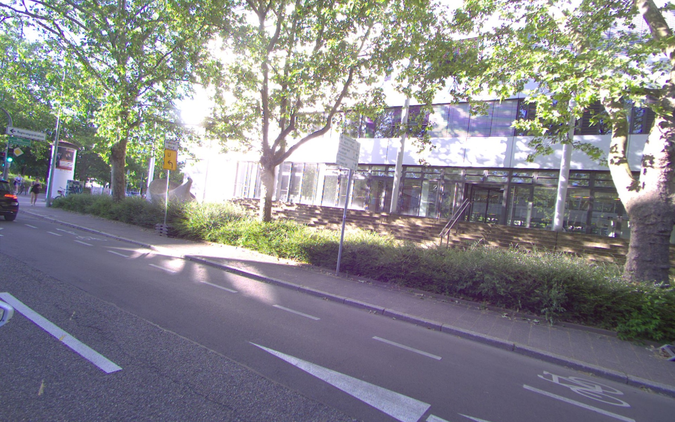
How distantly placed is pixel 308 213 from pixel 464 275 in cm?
1281

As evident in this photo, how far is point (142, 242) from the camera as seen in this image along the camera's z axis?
1149cm

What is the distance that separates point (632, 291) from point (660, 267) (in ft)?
2.34

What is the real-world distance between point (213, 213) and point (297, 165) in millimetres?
15613

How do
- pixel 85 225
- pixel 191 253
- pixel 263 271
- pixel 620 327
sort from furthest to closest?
pixel 85 225
pixel 191 253
pixel 263 271
pixel 620 327

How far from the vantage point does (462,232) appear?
1536cm

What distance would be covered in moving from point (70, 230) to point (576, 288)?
51.3ft

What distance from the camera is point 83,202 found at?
17.9 metres

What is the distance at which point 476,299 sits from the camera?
778cm

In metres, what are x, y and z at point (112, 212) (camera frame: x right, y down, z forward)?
(-10.50, -0.34, 16.07)

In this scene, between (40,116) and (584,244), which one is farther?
(40,116)

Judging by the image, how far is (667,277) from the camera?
6534mm

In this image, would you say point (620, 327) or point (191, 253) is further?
point (191, 253)

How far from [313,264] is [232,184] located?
22.8 metres

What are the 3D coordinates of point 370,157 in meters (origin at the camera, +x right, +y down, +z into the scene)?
(2.15, -4.15, 23.61)

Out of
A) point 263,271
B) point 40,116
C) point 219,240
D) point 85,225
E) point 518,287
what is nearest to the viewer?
point 518,287

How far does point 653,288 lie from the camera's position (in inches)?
249

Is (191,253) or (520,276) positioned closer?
(520,276)

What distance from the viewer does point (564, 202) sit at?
568 inches

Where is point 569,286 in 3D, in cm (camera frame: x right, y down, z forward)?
(448, 123, 675)

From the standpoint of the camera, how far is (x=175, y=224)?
13121 millimetres

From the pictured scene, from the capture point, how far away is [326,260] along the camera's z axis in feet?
32.0

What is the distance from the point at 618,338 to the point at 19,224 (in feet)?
57.1
